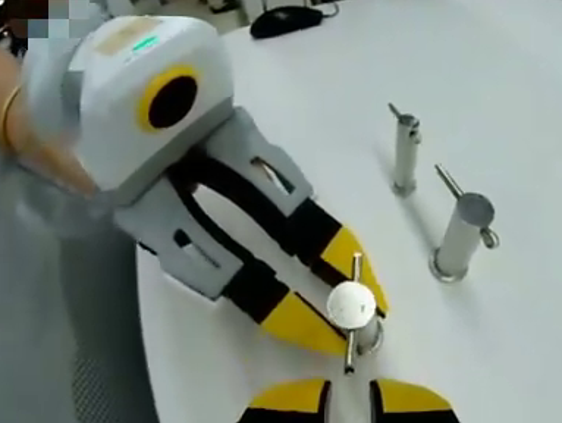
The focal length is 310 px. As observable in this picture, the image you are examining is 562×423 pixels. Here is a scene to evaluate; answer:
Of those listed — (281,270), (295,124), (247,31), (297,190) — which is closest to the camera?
(297,190)

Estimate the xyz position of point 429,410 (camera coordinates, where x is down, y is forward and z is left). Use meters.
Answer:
(0.059, 0.070, -0.042)

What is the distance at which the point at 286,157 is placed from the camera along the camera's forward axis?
15.4 centimetres

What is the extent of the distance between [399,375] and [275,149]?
0.138 meters

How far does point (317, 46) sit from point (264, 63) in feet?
0.235

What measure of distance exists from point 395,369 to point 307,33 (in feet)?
1.404

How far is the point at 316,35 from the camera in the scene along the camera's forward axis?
0.385 meters

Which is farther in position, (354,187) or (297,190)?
(354,187)

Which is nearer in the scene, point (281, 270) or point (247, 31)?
point (281, 270)

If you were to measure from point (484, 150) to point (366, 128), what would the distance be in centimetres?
10.3

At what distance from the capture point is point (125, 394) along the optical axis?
0.194 metres

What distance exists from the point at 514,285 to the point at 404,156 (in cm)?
10.9

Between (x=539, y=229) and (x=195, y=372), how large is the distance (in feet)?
0.835

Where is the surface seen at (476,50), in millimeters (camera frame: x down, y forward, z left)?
(-214, 298, -231)

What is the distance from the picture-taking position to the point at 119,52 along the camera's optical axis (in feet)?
0.283

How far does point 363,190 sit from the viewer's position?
21.8 cm

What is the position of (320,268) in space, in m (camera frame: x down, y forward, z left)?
(0.027, 0.144, -0.018)

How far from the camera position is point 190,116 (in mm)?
118

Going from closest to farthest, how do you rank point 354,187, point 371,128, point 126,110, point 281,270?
point 126,110, point 281,270, point 354,187, point 371,128

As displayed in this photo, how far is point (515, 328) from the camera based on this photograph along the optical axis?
135 millimetres

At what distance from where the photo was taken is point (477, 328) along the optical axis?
0.144 metres

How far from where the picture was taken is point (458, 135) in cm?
22.5

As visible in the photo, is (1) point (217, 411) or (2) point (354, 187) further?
(2) point (354, 187)
